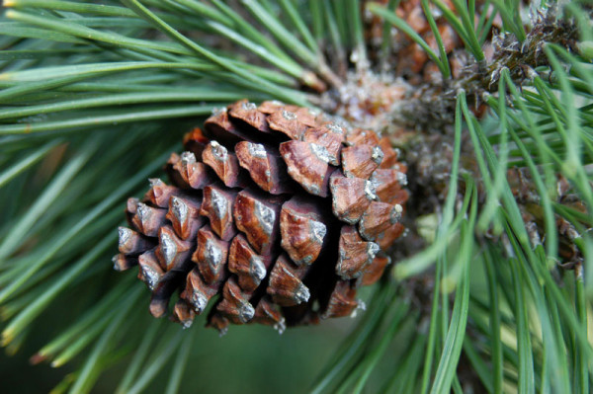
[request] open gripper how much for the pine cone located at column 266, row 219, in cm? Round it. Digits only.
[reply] 5
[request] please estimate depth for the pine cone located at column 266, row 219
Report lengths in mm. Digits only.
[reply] 136
